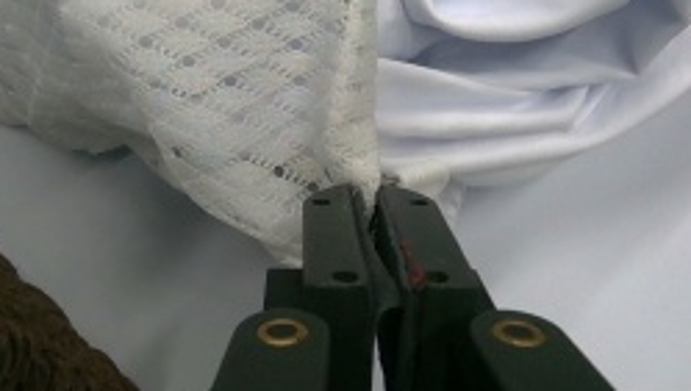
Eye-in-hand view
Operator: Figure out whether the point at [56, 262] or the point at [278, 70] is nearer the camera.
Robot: the point at [278, 70]
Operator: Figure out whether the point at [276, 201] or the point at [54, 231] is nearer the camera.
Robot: the point at [276, 201]
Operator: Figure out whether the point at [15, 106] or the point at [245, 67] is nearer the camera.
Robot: the point at [245, 67]
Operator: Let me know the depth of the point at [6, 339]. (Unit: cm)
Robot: 7.3 cm
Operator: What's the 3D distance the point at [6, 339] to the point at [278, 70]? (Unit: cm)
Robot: 5.9 cm
